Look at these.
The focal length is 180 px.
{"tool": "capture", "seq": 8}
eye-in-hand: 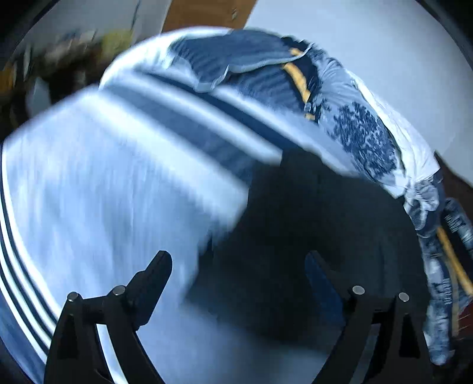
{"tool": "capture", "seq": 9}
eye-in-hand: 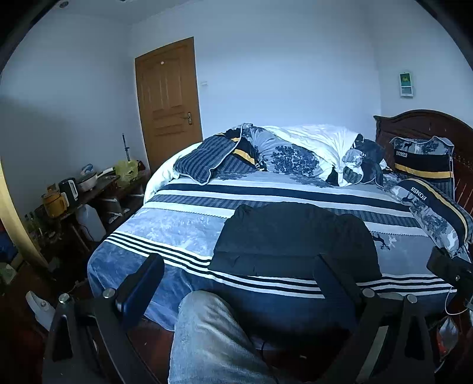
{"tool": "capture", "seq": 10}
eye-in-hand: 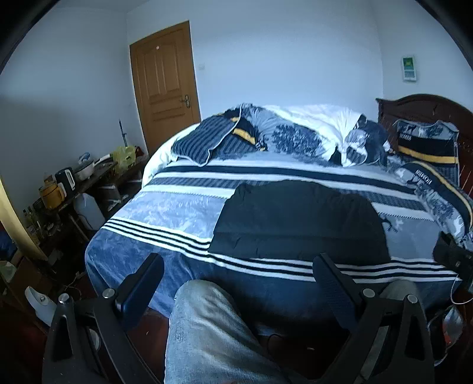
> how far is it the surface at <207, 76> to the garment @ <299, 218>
222.2 centimeters.
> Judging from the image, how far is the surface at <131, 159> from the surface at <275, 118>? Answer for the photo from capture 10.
146.6 centimeters.
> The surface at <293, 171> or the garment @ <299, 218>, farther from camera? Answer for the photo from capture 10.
The surface at <293, 171>.
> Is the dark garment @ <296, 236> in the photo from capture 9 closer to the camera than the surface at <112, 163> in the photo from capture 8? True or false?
False.
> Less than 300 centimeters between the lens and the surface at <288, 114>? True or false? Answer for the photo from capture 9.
True.
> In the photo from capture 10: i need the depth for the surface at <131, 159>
164.0 centimeters.
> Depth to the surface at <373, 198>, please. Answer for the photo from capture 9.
83.3 centimeters.
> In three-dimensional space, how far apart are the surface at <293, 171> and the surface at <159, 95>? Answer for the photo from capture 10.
228.6 centimeters.
